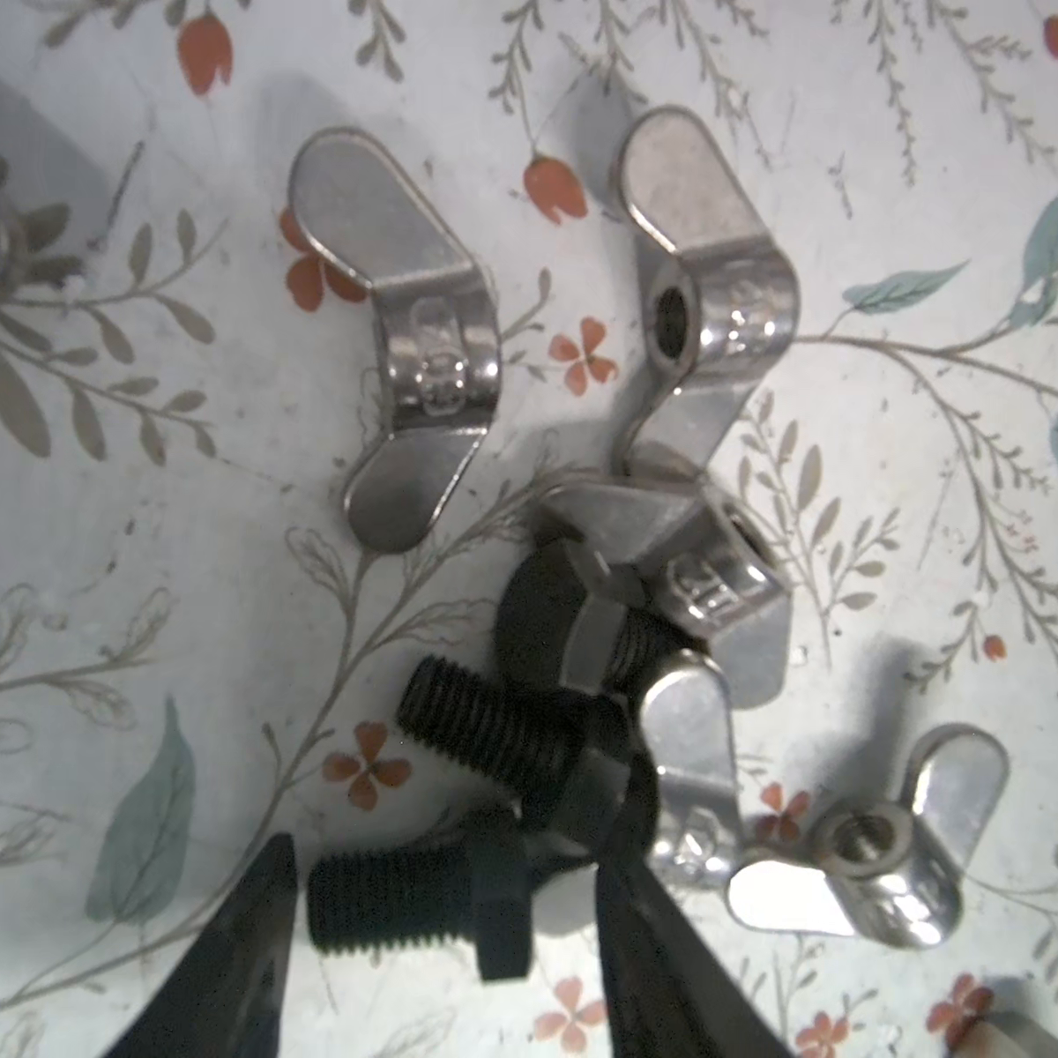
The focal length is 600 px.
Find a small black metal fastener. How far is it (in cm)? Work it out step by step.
Pixel: (393, 897)
Edges: (307, 896), (530, 893)
Size in pixels = √((530 - 307)² + (896 - 893)²) = 223 px
Physical size ≈ 3.4 cm
Distance from the camera = focal length × physical size / size in pixels = 600 × 3.4 / 223 = 9.1 cm
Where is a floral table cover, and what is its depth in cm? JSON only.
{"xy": [11, 644], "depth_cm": 9.0}
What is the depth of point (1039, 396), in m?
0.123
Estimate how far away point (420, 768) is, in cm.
10.4
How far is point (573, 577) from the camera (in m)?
0.085
